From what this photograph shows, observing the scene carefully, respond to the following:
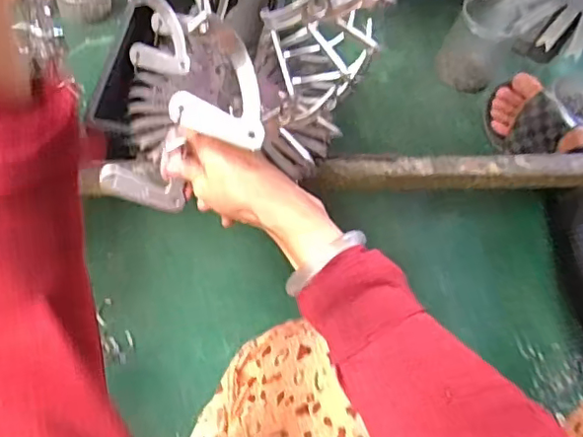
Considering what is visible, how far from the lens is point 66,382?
0.180 m

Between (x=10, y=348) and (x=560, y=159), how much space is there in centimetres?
76.7

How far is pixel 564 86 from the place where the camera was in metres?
1.047

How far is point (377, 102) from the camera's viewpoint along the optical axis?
39.49 inches

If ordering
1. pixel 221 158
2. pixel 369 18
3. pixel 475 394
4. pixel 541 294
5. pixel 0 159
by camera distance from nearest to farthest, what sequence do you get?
pixel 0 159, pixel 475 394, pixel 221 158, pixel 369 18, pixel 541 294

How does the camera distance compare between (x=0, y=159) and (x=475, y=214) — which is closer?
(x=0, y=159)

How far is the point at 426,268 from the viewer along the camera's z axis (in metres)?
0.874

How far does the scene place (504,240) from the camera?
2.955 feet

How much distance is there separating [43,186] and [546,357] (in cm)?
79.6

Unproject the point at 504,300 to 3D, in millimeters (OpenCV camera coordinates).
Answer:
(272, 105, 864)

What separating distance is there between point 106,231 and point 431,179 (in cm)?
42.5

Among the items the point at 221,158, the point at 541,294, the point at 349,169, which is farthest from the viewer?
the point at 541,294

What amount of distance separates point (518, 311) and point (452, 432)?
1.817ft

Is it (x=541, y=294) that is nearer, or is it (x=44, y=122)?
(x=44, y=122)

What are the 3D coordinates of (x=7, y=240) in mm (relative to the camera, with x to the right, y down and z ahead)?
(-82, 7, 158)

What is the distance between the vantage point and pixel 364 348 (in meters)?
0.378

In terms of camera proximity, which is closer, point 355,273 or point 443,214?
point 355,273

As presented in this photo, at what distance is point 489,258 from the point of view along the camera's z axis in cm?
87.8

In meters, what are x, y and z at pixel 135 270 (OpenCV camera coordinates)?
(-0.213, 0.071, 0.781)

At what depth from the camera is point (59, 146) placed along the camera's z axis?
16.7 cm

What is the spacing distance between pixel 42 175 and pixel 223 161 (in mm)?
266

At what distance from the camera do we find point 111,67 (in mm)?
810

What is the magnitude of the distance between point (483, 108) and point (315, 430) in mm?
703
